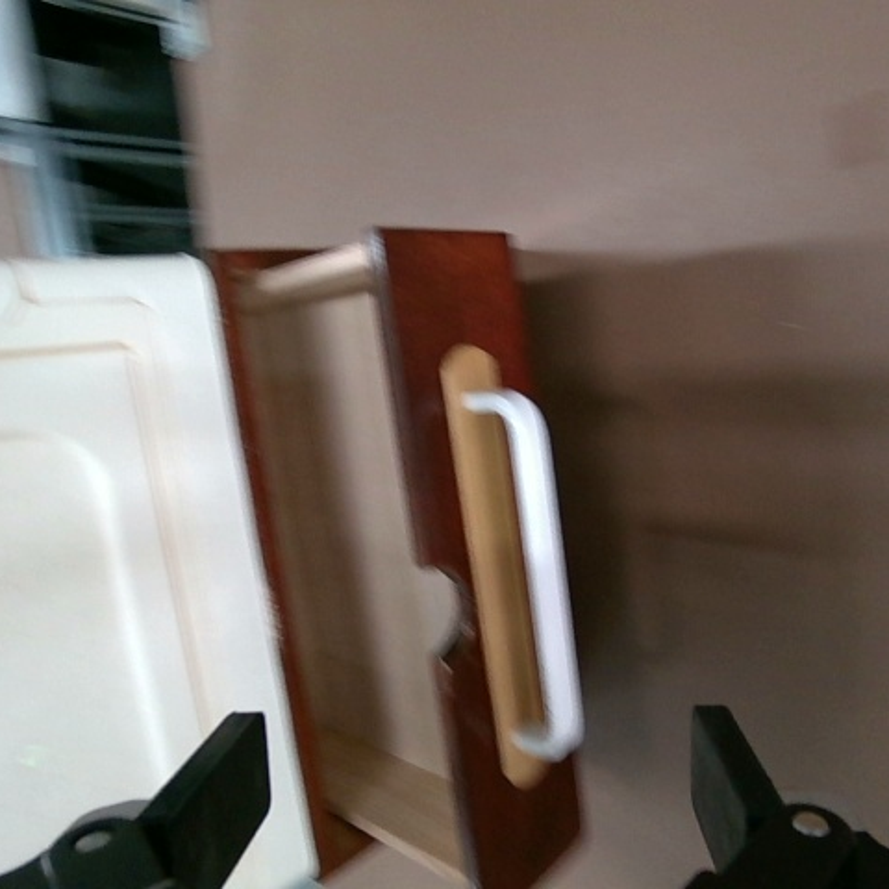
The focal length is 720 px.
[request] How far is the white bar handle at (541, 558) from my fingertips?
[reply] ~14.5 cm
